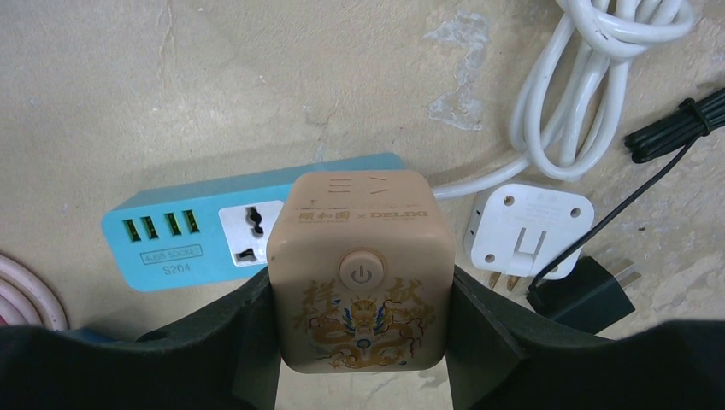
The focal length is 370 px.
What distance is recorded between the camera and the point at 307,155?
0.679 ft

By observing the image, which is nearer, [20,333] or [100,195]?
[20,333]

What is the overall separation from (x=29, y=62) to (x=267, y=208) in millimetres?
141

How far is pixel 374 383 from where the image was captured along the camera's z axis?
10.57 inches

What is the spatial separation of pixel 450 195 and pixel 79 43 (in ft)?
0.671

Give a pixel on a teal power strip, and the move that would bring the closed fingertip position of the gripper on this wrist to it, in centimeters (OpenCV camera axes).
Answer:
(171, 240), offset (-10.0, -1.1, 4.1)

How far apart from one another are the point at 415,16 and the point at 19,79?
0.204 m

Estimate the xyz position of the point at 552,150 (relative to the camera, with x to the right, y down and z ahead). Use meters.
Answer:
(0.098, -0.032, 0.198)

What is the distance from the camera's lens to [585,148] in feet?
0.644

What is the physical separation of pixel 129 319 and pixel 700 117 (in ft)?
1.169

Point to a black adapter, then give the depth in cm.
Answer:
[586, 295], 21.5 cm

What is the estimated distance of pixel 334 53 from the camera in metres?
0.189

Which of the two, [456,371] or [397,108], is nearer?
[456,371]

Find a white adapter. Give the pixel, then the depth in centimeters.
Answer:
(529, 225), 20.9 centimeters

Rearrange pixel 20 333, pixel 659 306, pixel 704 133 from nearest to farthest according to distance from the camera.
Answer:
pixel 20 333 < pixel 704 133 < pixel 659 306

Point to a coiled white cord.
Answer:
(581, 94)

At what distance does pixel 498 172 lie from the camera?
200 mm

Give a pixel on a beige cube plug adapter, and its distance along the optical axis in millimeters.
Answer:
[361, 270], 108 millimeters

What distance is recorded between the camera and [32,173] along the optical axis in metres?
0.205

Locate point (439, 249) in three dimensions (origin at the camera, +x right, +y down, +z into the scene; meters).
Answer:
(0.021, 0.012, 0.110)

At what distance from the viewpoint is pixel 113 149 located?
202 millimetres

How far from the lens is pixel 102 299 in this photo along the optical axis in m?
0.235
